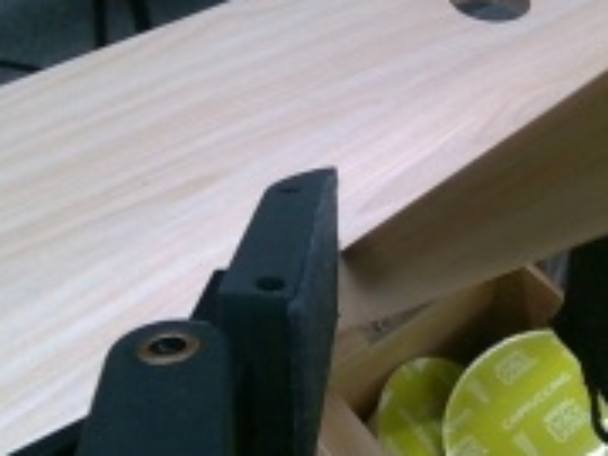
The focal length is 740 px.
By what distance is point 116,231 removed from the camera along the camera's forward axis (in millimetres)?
316

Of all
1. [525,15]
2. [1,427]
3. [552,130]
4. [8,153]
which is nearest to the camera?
[552,130]

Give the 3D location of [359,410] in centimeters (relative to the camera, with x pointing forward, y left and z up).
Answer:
(20.9, -1.6, -5.1)

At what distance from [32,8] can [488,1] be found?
1.317m

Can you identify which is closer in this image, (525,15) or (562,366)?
(562,366)

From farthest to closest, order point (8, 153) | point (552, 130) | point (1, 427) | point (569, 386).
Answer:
point (8, 153), point (1, 427), point (569, 386), point (552, 130)

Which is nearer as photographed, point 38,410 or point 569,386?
point 569,386

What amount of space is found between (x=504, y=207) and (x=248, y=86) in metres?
0.313

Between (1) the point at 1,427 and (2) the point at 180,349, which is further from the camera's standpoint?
(1) the point at 1,427

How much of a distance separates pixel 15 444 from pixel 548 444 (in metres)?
0.175

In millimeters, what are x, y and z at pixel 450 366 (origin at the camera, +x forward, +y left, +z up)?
(218, -45, -41)

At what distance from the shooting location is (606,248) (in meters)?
0.089

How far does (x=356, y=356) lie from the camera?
0.192 meters

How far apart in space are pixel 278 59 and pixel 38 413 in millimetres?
212

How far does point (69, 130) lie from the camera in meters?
0.357

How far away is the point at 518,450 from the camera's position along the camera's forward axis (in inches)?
7.14

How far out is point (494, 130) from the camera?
0.352 m

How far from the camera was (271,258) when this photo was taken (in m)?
0.082

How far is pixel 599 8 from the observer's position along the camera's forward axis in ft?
1.378

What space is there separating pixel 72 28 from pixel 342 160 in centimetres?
129.4

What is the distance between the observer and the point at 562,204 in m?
0.068

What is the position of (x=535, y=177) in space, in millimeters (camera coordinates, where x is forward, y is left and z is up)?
(68, -22, 5)

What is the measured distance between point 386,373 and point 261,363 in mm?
135
